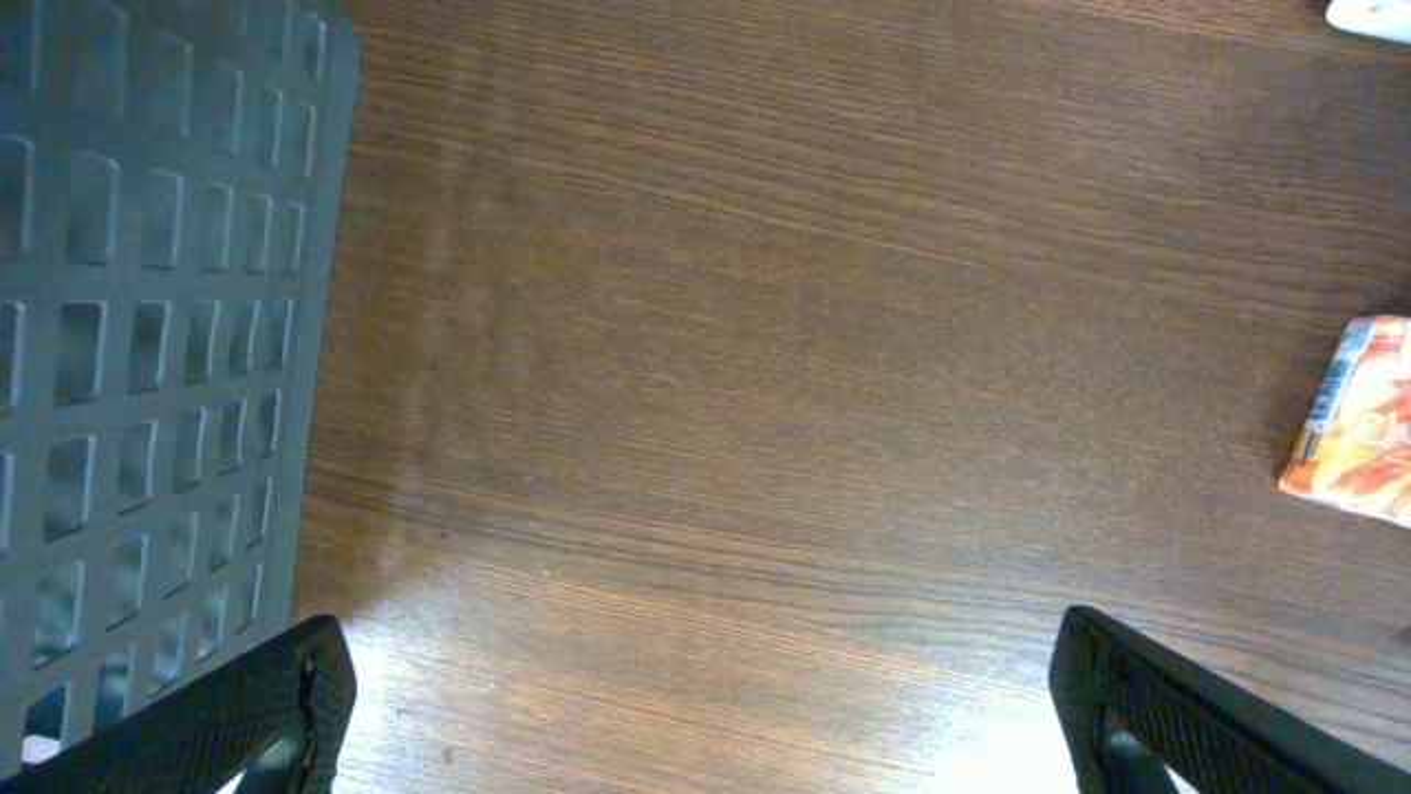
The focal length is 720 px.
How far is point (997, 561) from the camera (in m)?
0.318
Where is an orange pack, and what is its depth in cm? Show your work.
Location: (1356, 424)
Endpoints: (1344, 334), (1344, 508)
Size in pixels = 508 - 334 = 174 px
Physical size: about 7.1 cm
Depth = focal length * physical size / size in pixels = 720 * 7.1 / 174 = 29.4 cm
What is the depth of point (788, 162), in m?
0.307
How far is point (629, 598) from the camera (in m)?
0.333
